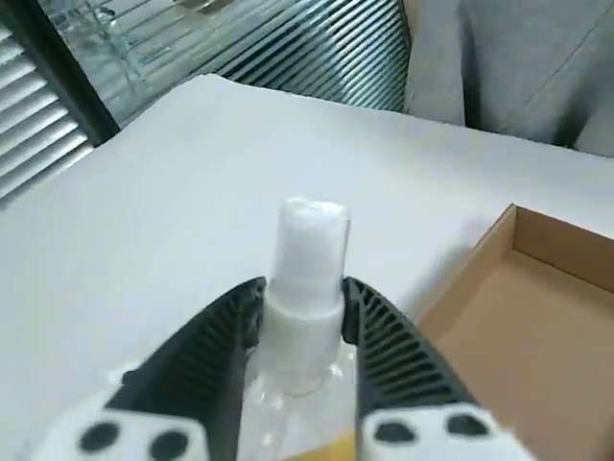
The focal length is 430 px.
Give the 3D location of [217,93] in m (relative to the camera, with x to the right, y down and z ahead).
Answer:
(-0.165, -0.229, 0.723)

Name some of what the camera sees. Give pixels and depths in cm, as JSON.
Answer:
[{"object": "cardboard box", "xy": [537, 318], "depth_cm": 32.6}]

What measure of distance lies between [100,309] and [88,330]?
0.077 feet

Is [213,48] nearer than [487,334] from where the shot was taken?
No

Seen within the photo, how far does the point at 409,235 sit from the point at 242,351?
0.327m

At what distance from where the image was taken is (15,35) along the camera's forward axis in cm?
54.6

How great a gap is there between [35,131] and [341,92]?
0.670 metres

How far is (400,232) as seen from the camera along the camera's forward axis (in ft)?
1.366

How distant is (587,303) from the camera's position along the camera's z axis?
32.3cm

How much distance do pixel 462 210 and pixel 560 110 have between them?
0.135 meters

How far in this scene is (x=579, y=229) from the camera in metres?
0.307

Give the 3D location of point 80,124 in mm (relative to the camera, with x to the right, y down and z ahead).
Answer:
(-347, -156, 637)

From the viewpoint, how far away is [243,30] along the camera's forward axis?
0.801 meters

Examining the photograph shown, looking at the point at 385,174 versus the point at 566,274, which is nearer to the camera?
the point at 566,274

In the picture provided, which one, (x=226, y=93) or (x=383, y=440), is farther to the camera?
(x=226, y=93)

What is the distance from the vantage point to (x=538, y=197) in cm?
41.2

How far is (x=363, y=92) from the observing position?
3.672ft

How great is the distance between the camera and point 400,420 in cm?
7.7
